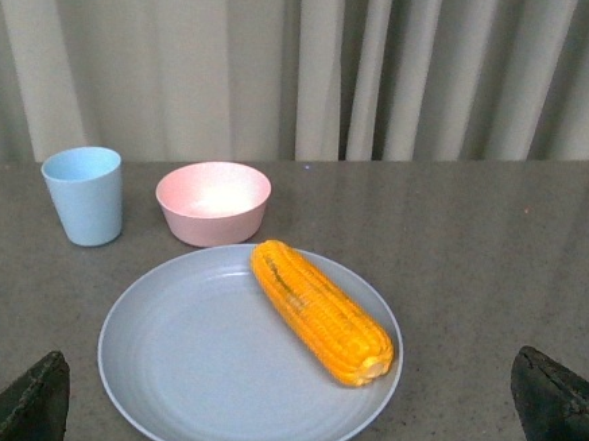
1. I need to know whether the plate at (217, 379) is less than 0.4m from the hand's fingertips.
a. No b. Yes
b
